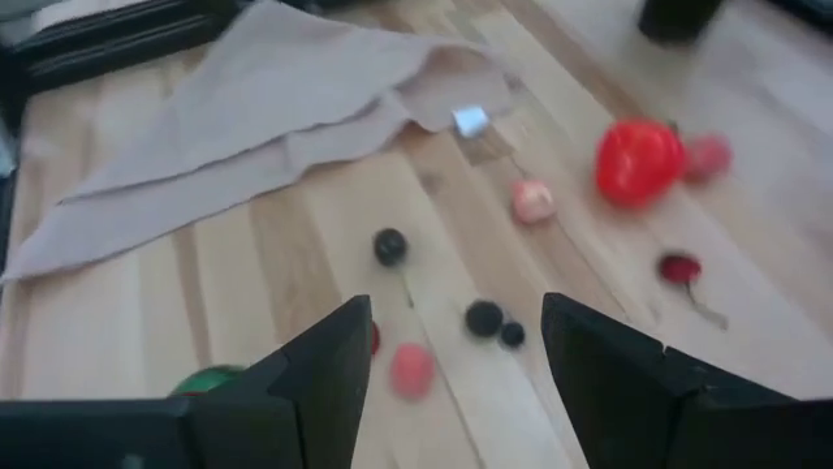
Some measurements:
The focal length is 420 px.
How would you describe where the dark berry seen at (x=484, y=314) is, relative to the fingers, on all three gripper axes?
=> right by 0.031 m, down by 0.080 m, forward by 0.131 m
